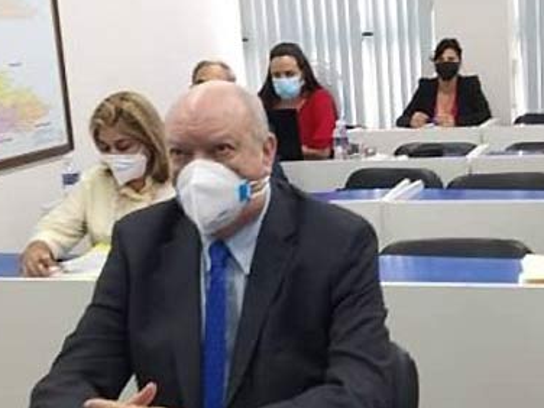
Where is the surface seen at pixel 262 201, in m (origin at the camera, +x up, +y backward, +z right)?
(0.00, -1.93, -0.02)

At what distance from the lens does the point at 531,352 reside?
264 cm

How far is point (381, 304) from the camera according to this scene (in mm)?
1894

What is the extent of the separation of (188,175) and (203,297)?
0.22 metres

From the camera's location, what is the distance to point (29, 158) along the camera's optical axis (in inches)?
206

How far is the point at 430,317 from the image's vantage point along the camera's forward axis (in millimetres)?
2700

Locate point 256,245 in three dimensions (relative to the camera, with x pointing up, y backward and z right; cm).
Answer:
(-7, -189, -3)

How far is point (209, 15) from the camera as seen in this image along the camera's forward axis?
7.32 meters

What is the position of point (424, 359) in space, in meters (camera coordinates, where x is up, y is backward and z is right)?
(-0.40, -2.74, 0.39)

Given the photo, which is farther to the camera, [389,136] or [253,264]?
[389,136]

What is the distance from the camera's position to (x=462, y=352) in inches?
106

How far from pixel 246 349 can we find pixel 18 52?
12.0 ft

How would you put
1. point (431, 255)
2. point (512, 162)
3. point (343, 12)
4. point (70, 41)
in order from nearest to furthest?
1. point (431, 255)
2. point (512, 162)
3. point (70, 41)
4. point (343, 12)

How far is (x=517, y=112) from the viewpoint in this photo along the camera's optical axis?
7423 mm

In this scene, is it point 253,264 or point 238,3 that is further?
point 238,3

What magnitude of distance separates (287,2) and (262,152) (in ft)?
19.6

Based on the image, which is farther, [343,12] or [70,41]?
[343,12]

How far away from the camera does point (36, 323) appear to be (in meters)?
3.10

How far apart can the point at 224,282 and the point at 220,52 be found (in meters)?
5.71

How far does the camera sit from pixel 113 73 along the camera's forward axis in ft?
19.8

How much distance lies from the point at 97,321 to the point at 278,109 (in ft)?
11.3

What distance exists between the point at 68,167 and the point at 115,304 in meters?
3.55

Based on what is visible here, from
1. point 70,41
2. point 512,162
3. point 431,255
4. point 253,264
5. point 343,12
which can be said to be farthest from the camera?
point 343,12
